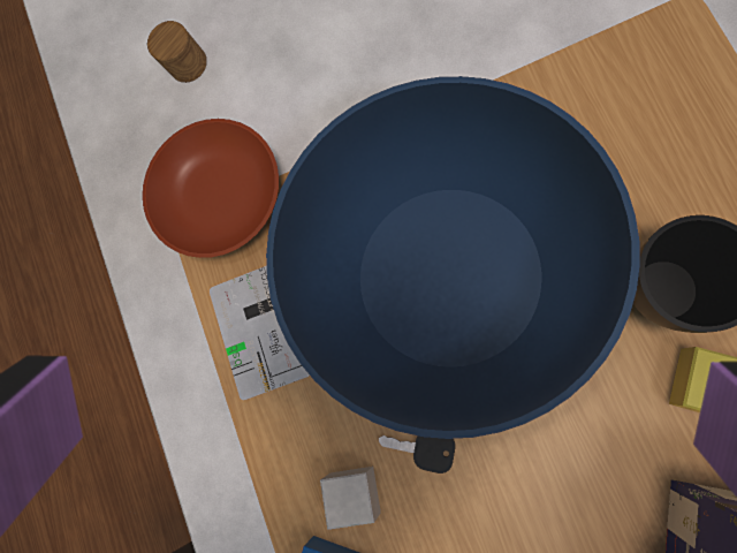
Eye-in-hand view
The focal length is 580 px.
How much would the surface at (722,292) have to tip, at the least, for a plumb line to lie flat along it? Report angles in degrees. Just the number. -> 12
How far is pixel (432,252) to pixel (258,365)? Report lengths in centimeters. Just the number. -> 15
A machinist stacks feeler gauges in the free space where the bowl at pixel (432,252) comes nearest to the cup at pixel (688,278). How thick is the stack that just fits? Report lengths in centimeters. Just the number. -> 1
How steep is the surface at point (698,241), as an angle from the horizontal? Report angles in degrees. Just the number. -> 80
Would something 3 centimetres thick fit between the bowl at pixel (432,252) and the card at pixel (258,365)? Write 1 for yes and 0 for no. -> 1
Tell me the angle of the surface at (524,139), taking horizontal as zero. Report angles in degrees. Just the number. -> 73
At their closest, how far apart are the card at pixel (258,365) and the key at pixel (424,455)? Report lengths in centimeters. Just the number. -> 6
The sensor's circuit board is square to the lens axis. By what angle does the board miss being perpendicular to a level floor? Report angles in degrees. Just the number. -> 76
